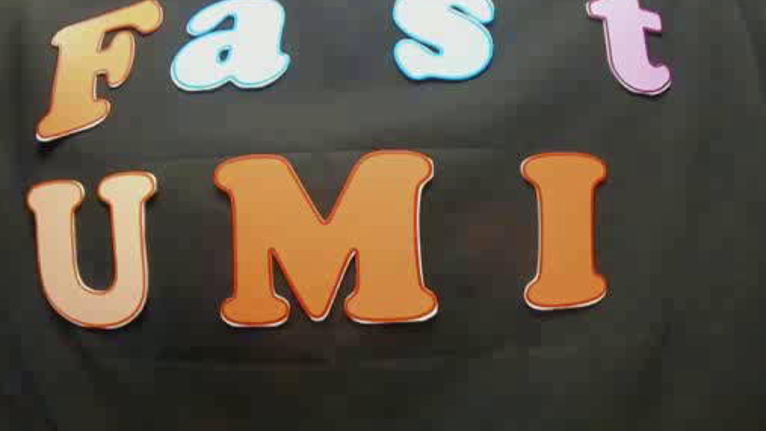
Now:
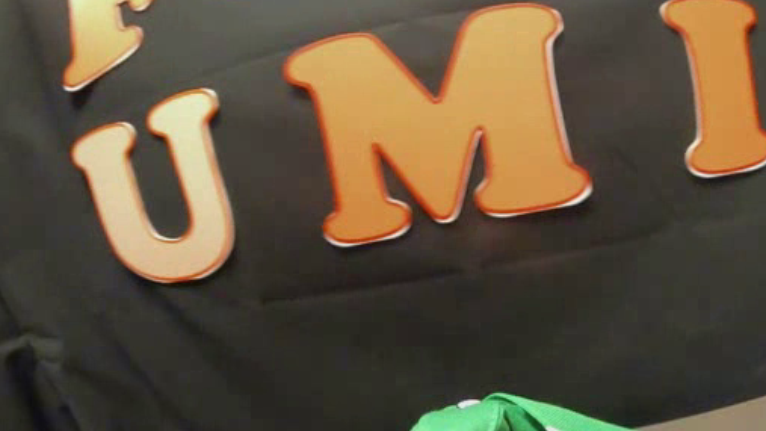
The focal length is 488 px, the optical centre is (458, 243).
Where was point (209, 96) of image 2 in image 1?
[150, 180]
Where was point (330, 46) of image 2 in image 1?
[252, 161]
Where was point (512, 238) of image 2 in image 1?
[369, 340]
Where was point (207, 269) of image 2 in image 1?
[118, 323]
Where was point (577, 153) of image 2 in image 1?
[430, 280]
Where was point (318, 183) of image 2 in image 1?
[222, 272]
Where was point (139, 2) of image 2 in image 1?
[114, 78]
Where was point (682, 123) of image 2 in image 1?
[525, 261]
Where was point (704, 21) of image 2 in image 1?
[557, 177]
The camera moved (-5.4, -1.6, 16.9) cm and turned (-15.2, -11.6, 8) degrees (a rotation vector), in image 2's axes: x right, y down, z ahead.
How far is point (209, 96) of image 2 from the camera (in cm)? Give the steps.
In image 1: (150, 180)
Lens distortion: too large to triangulate
Depth ≈ 65.7 cm
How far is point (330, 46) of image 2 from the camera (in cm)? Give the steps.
In image 1: (252, 161)
Lens distortion: too large to triangulate
Depth ≈ 64.0 cm
